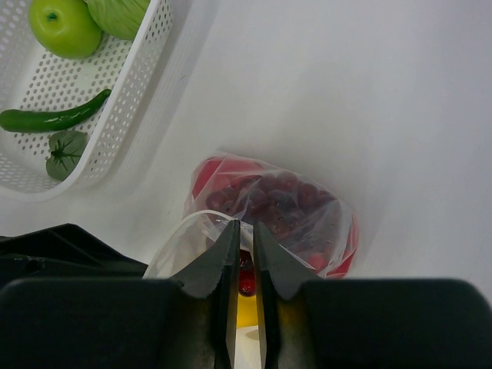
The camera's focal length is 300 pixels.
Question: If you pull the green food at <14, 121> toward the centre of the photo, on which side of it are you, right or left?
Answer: Right.

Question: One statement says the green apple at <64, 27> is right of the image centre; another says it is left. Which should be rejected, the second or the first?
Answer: The first.

